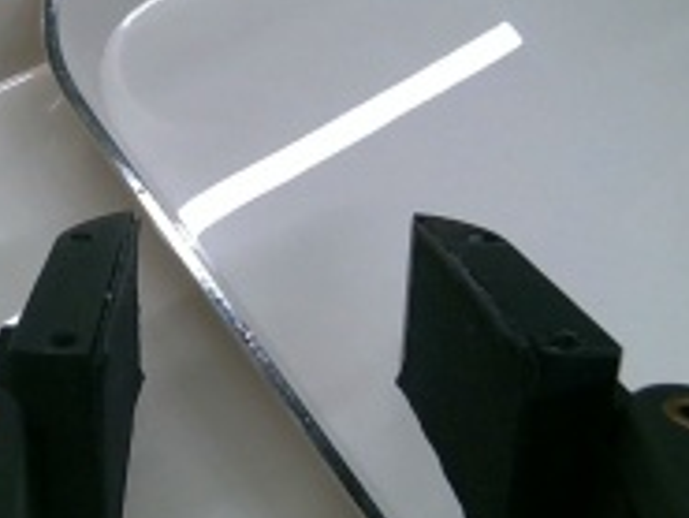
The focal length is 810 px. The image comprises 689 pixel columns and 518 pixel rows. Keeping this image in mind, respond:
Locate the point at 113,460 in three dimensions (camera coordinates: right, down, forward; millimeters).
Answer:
(-22, 19, 75)

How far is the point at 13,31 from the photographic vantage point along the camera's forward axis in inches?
4.82

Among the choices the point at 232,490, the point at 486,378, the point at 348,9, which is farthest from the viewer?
the point at 348,9

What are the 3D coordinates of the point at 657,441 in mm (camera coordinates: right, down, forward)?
(24, 14, 69)

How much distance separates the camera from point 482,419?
3.24 inches

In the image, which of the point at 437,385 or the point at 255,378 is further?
the point at 255,378

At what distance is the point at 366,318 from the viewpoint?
132 mm

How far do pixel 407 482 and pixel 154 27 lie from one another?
0.317 ft

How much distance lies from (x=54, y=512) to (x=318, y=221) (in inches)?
3.15

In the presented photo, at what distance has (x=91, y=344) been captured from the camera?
0.224 feet

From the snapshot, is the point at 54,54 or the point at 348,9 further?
the point at 348,9

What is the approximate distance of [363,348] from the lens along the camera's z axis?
0.128 metres

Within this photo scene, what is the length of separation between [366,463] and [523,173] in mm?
75

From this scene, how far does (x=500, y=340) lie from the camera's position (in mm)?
78

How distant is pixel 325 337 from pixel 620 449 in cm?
6.0

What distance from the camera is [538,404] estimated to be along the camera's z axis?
7.5 cm

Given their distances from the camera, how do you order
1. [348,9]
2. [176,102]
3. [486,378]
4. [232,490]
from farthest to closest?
[348,9], [176,102], [232,490], [486,378]

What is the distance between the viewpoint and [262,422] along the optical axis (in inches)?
4.93

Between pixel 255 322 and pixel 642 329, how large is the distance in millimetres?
72

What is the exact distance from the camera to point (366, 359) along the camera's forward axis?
12.7 cm

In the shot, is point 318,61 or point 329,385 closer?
point 329,385

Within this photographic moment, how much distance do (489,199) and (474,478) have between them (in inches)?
3.30

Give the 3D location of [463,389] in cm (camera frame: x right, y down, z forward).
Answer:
(1.2, 1.3, 8.7)
